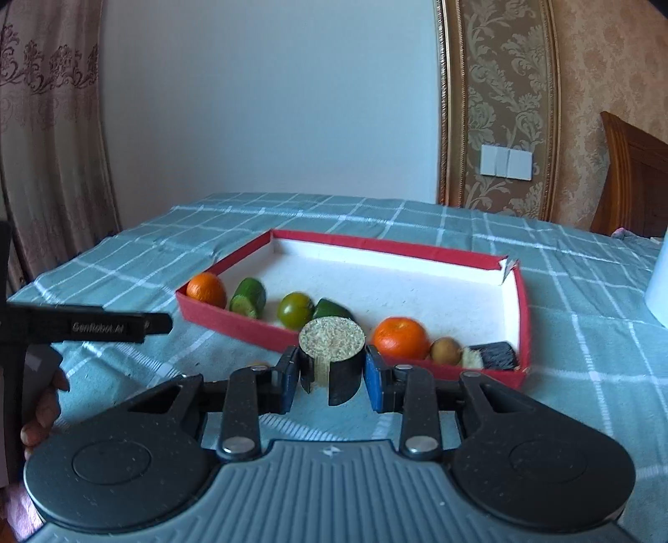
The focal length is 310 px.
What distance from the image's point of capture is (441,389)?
0.083 metres

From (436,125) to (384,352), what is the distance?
2.571ft

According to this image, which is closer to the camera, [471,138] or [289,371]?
[289,371]

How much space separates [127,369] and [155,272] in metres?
0.205

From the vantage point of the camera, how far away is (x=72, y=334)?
0.455 ft

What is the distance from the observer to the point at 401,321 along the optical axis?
23.1cm

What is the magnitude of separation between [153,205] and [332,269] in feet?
3.254

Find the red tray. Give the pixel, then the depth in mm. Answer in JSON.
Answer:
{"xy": [523, 309], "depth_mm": 237}

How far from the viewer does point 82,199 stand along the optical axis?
87.3 centimetres

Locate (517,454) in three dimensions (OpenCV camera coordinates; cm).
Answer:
(3.8, 3.6, 4.7)

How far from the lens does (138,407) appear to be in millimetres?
65

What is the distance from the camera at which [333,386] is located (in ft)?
0.389

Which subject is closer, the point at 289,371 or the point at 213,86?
the point at 289,371

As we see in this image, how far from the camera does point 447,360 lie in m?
0.211

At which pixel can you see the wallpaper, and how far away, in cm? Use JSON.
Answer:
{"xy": [501, 104], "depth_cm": 69.0}

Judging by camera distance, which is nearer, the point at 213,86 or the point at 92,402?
the point at 92,402

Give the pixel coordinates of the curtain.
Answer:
(41, 146)

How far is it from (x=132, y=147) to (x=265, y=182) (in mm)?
577

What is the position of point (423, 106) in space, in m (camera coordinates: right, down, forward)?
(0.261, -0.486, 0.763)

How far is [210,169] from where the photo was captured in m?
0.970
